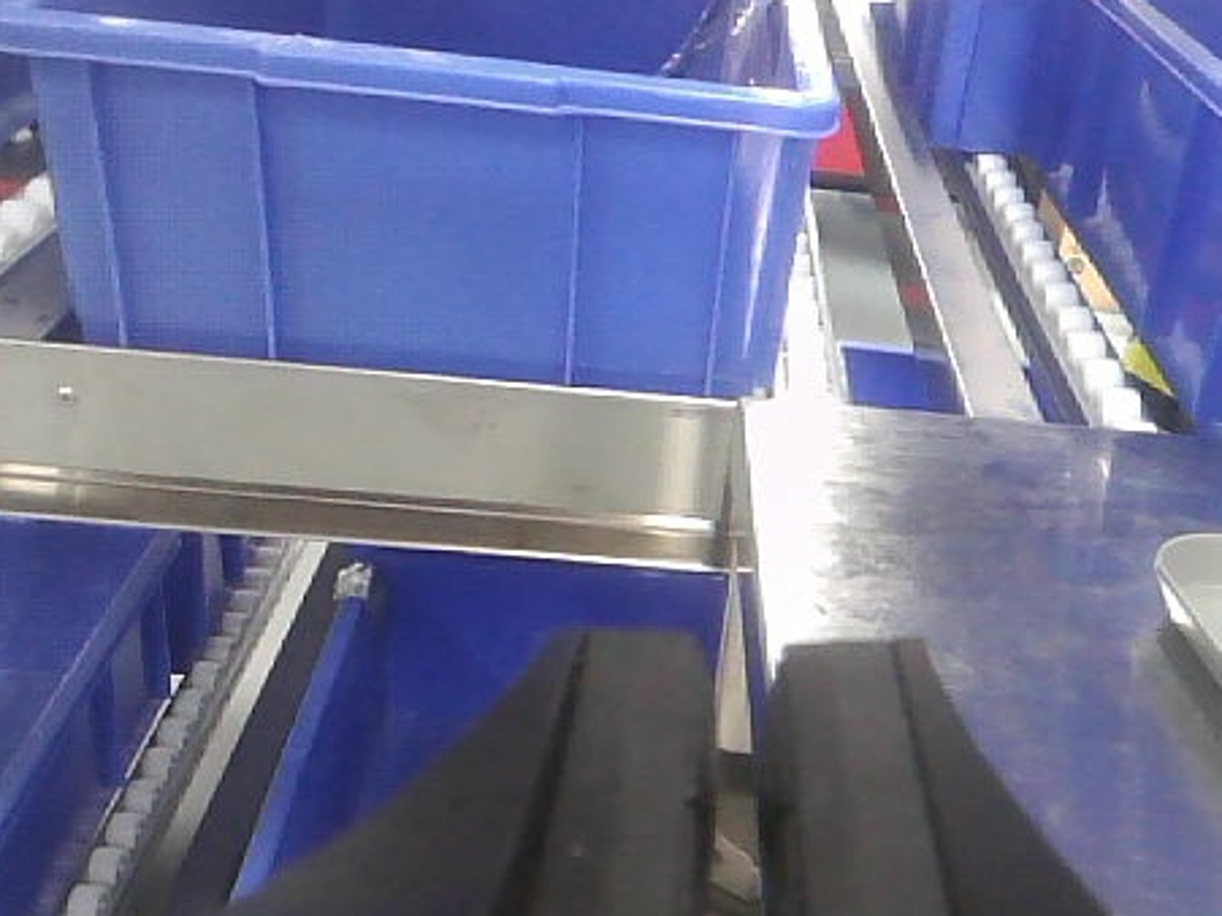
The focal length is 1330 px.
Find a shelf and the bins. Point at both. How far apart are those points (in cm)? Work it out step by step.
Shelf: pixel (288, 437), depth ≈ 63.2 cm
Bins: pixel (418, 172), depth ≈ 57.1 cm
Offset in the image plane ≈ 13.8 cm
Depth offset = 63.2 - 57.1 = 6.1 cm
Straight-line distance = sqrt(offset in the image plane^2 + depth offset^2) = sqrt(13.8^2 + 6.1^2) = 15.1 cm
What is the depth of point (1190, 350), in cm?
68.6
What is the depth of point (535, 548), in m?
0.67
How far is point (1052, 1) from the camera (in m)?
0.97
